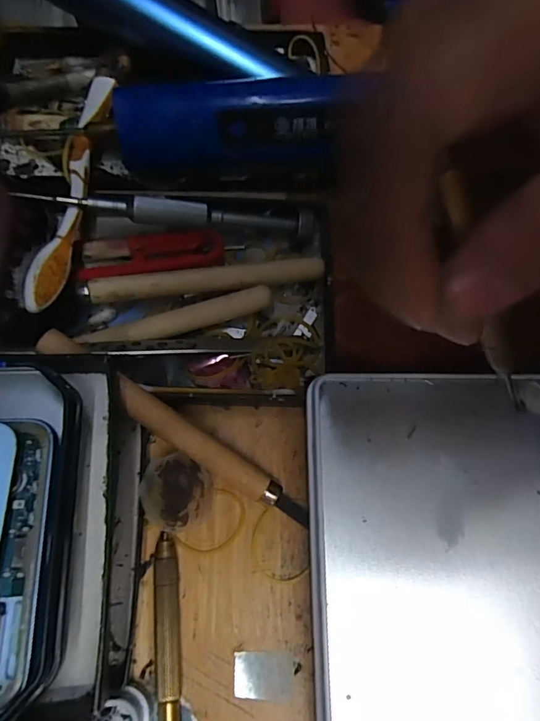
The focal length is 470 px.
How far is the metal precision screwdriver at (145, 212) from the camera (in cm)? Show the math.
Opposite edges: (17, 197), (313, 227)
Actual span across the view ~ 13.0 cm
Apparent span = sqrt((313 - 17)**2 + (227 - 197)**2) = 298 px
Depth = focal length * actual span / apparent span = 470 * 13.0 / 298 = 20.5 cm
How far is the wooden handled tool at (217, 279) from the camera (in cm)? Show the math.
Opposite edges: (81, 293), (324, 267)
Actual span across the view ~ 10.8 cm
Apparent span = sqrt((324 - 81)**2 + (293 - 267)**2) = 244 px
Depth = focal length * actual span / apparent span = 470 * 10.8 / 244 = 20.8 cm
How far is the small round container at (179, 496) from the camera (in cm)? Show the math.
Opposite edges: (174, 452), (174, 530)
Actual span across the view ~ 3.0 cm
Apparent span = 530 - 452 = 78 px
Depth = focal length * actual span / apparent span = 470 * 3.0 / 78 = 18.1 cm
